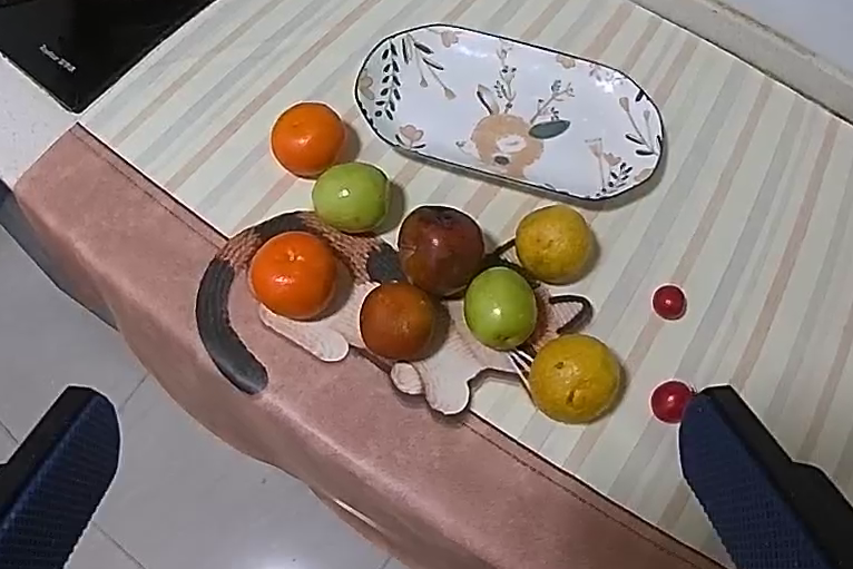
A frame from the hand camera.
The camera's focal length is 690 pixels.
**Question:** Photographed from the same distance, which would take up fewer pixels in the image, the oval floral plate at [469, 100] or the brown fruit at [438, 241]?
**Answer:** The brown fruit.

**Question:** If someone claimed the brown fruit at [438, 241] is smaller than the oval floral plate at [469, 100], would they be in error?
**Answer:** No.

